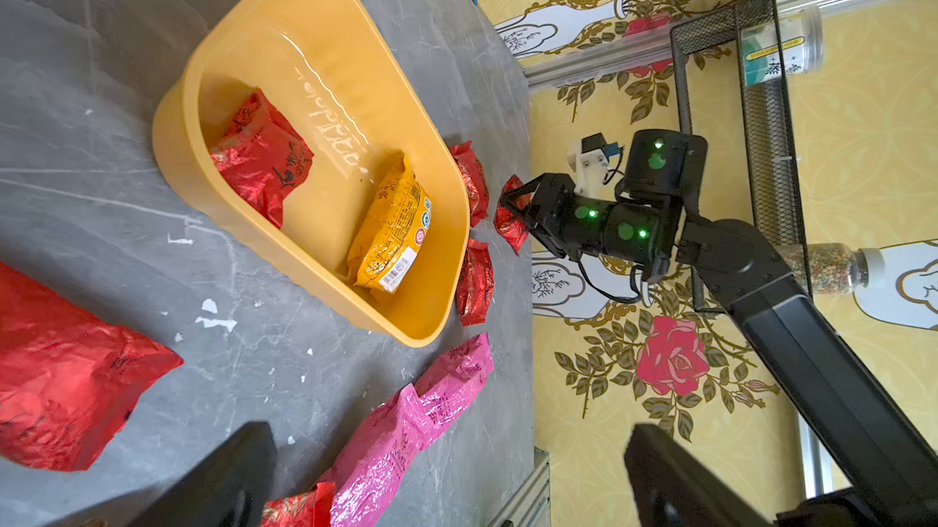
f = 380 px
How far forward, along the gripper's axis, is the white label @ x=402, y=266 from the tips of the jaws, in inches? 8.6 in
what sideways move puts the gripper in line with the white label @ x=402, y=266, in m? left by 0.036 m
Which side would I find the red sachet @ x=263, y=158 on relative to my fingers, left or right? left
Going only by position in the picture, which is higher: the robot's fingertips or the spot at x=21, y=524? the robot's fingertips
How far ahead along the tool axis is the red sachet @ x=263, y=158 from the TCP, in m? 0.140 m
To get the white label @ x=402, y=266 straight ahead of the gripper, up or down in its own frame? down
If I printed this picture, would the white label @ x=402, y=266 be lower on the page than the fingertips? no
